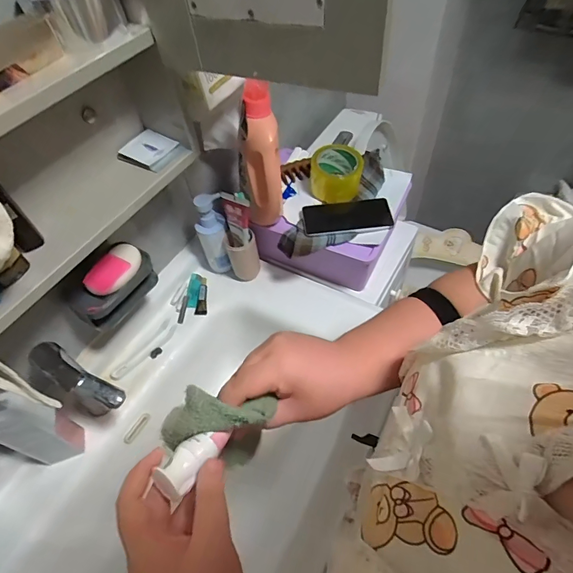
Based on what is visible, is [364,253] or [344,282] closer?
[364,253]

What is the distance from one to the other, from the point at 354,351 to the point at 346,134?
36.70 inches

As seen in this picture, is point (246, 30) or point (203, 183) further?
point (203, 183)

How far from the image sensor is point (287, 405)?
0.30 metres

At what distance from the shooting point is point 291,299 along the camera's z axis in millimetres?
788

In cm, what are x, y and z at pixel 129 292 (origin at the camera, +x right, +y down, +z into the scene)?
(-25.2, 0.9, 62.1)

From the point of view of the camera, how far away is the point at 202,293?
789 mm

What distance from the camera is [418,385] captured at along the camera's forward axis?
0.887ft

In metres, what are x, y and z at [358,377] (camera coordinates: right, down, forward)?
(0.060, 0.076, 0.324)

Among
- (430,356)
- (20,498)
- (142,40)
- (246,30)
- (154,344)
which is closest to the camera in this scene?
(430,356)

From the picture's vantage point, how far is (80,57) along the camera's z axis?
0.43 m

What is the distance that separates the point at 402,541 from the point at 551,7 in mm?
1380

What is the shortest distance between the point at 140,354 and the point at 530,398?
0.66m

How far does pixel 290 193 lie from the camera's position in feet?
2.64

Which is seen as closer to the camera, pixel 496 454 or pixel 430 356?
pixel 496 454

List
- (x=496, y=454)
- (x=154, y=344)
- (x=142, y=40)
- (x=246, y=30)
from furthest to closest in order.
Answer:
(x=154, y=344)
(x=142, y=40)
(x=246, y=30)
(x=496, y=454)

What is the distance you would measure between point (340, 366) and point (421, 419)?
84mm

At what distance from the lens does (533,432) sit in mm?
206

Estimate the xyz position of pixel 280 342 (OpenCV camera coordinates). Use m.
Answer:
(-0.005, 0.045, 0.311)

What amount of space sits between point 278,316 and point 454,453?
585 mm

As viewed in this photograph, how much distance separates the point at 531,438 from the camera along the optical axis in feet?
0.67

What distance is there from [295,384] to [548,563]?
0.17 metres

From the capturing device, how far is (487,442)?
8.22 inches
